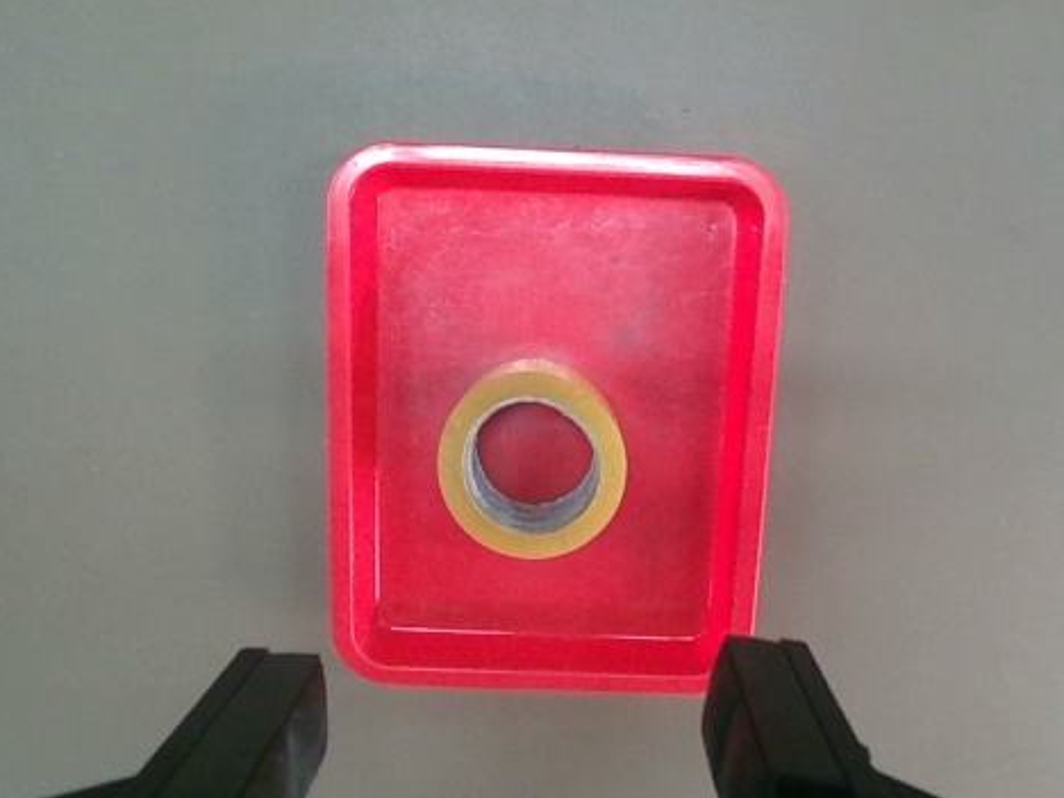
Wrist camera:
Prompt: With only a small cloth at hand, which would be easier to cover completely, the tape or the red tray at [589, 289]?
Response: the tape

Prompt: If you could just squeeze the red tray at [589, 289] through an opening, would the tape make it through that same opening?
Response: yes

